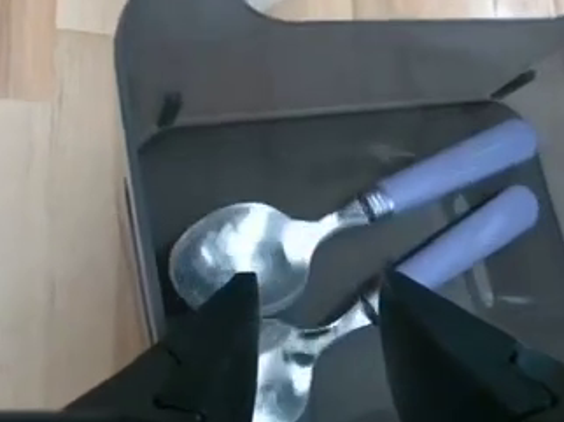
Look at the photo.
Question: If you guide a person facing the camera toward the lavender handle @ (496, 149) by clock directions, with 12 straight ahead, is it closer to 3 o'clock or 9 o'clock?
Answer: 9 o'clock

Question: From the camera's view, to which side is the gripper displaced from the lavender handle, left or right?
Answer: left

